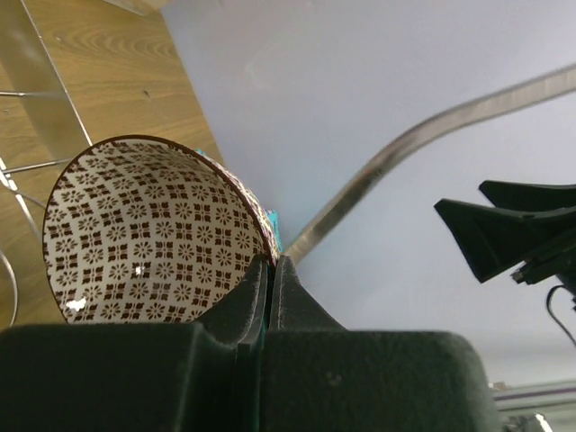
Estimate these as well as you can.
Query: Please identify which of the point at [535, 189] and the point at [494, 284] is nearest the camera.
Result: The point at [535, 189]
Query: Estimate the distance from the camera to the point at [436, 258]. No need to be exact.
Result: Approx. 59 cm
Query: The point at [342, 136] and the point at [34, 162]: which of them is farther from the lens?
Result: The point at [342, 136]
Query: how far between the point at [229, 56] and the point at [436, 258]
No need to be exact.
Result: Approx. 46 cm
Query: Let me know the depth of the point at [229, 56]. No need to be exact.
Result: Approx. 52 cm
Query: Range to the point at [274, 79]? No need to be exact.
Result: Approx. 52 cm
Query: If I drew a straight line from the point at [535, 189] to the point at [34, 162], how long would it be? No need to be exact.
Result: Approx. 43 cm
Query: Find the real distance, not the image one, between the point at [274, 79] and the point at [342, 136]. No need to be exact.
Result: Approx. 13 cm
